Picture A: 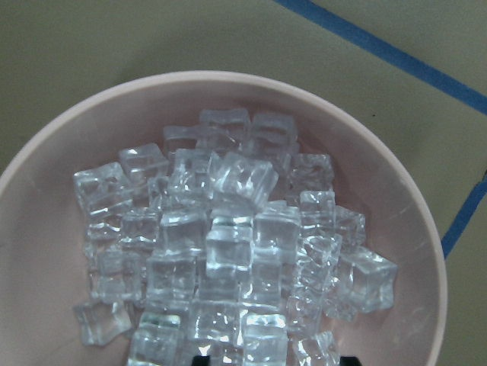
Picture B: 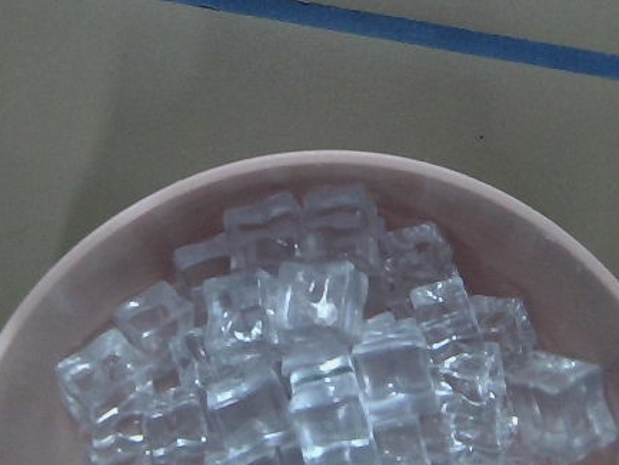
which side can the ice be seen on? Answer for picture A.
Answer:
left
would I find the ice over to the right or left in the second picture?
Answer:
right
